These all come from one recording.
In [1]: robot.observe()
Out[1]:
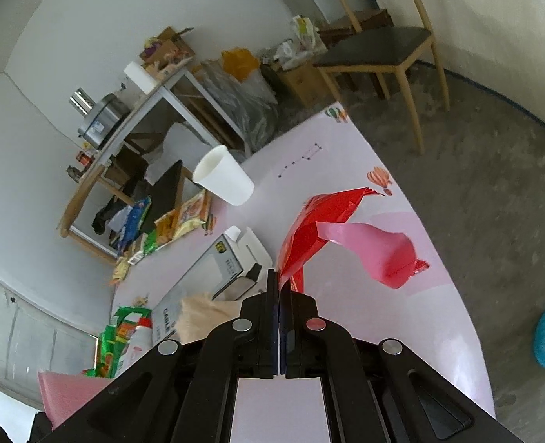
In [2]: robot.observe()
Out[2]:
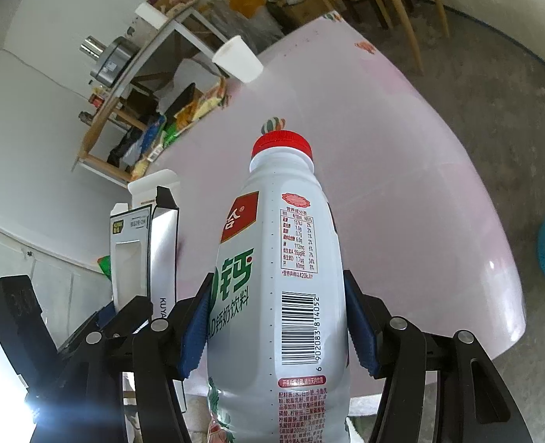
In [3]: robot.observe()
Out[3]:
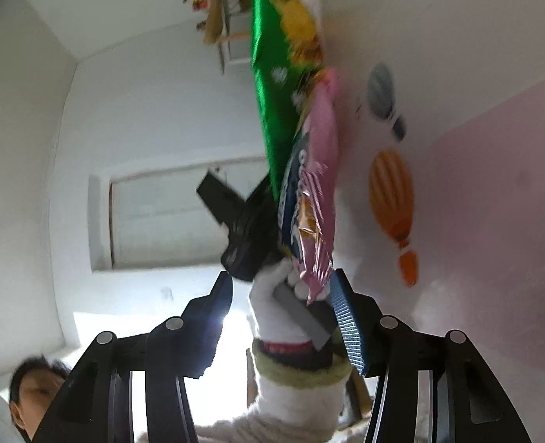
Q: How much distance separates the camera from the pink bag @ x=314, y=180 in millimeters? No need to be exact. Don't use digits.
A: one hundred fifty-three millimetres
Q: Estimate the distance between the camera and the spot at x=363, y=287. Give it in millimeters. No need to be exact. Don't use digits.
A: two hundred nineteen millimetres
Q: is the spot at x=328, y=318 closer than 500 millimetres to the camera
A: yes
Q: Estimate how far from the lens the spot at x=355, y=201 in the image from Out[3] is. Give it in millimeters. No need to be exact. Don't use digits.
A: two hundred twenty-two millimetres
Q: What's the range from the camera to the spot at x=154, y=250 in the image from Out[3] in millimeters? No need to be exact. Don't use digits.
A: one thousand seven hundred seventy-two millimetres
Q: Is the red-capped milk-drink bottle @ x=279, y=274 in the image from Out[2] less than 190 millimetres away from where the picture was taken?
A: yes
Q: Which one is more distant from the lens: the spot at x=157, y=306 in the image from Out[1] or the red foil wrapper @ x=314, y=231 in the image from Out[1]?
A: the spot at x=157, y=306 in the image from Out[1]
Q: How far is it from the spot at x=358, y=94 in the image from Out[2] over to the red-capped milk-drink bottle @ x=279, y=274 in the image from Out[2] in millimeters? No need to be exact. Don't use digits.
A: two hundred twenty-seven millimetres
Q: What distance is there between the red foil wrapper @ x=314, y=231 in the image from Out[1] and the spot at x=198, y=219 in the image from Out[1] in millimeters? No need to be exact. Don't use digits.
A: three hundred thirty millimetres
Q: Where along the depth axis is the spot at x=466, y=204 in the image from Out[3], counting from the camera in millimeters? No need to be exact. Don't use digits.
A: eighty-two millimetres
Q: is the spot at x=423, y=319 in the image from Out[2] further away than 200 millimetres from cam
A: no
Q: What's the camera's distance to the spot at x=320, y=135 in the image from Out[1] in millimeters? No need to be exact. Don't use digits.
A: three hundred sixty millimetres
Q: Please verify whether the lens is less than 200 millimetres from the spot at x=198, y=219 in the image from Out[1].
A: no
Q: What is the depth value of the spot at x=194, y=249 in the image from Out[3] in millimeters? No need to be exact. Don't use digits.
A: one thousand eight hundred six millimetres
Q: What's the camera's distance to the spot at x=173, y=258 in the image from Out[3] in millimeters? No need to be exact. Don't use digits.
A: one thousand seven hundred eighty-six millimetres
